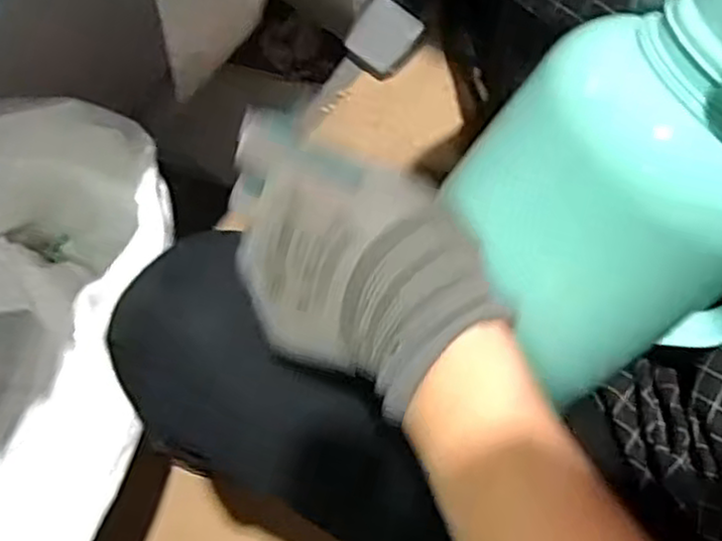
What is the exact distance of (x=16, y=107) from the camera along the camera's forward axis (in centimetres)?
65.1

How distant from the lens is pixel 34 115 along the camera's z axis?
65.9 cm

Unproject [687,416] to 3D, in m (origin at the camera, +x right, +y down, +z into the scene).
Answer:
(0.173, 0.077, 0.383)

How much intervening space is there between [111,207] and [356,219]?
569 millimetres

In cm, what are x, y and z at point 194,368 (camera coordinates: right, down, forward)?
(-7.9, 4.6, 37.1)

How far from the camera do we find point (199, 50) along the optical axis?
66.8 cm

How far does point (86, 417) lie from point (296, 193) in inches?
18.12

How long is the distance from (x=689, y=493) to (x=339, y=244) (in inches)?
8.43

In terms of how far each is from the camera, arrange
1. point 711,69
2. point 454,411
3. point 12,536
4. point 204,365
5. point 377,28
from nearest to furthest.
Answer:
point 711,69 < point 454,411 < point 204,365 < point 12,536 < point 377,28

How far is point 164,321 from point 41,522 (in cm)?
36.6

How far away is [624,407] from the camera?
0.400 meters

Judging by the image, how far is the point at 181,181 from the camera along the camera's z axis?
3.234 ft

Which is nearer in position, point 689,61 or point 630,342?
point 689,61

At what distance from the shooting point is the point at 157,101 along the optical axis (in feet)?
3.057

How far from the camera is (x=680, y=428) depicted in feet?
1.243

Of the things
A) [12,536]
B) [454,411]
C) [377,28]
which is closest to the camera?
[454,411]

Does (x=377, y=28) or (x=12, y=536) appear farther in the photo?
(x=377, y=28)

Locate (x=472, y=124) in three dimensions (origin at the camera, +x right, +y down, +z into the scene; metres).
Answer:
(0.136, -0.178, 0.877)

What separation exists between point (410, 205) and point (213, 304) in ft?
0.372

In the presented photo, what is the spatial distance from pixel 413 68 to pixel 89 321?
46.0 cm

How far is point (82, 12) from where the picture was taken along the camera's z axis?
32.44 inches

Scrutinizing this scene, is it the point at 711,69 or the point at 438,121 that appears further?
the point at 438,121

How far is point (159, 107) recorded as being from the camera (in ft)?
3.071
